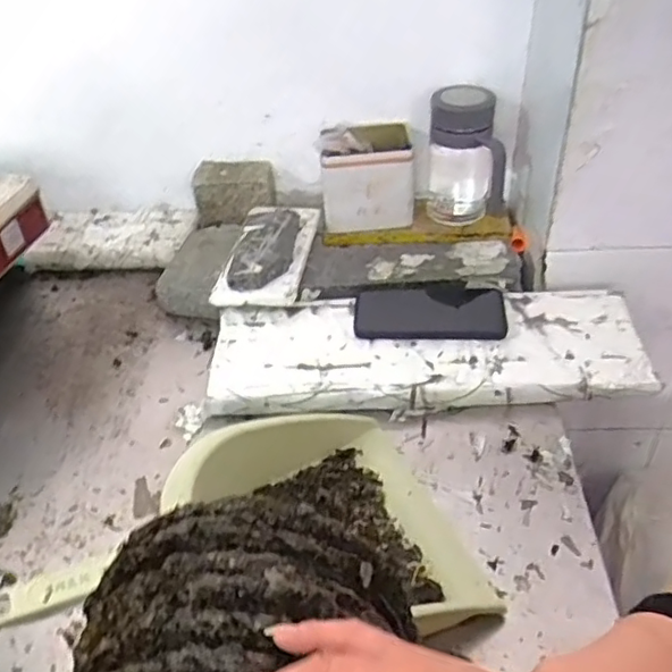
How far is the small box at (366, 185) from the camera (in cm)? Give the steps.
Opposite edges: (366, 124), (366, 232)
True span across the line of sight ≈ 14.2 cm
Span in the image = 232 − 124 = 108 px
Focal length ≈ 680 px
Distance = focal length × true span / span in the image = 680 × 14.2 / 108 = 89.4 cm
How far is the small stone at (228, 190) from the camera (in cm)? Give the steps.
Opposite edges: (192, 194), (276, 194)
True span across the line of sight ≈ 11.4 cm
Span in the image = 276 − 192 = 84 px
Distance = focal length × true span / span in the image = 680 × 11.4 / 84 = 92.3 cm
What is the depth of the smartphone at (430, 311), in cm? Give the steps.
Opposite edges: (354, 311), (505, 311)
True span across the line of sight ≈ 16.8 cm
Span in the image = 505 − 354 = 151 px
Distance = focal length × true span / span in the image = 680 × 16.8 / 151 = 75.7 cm
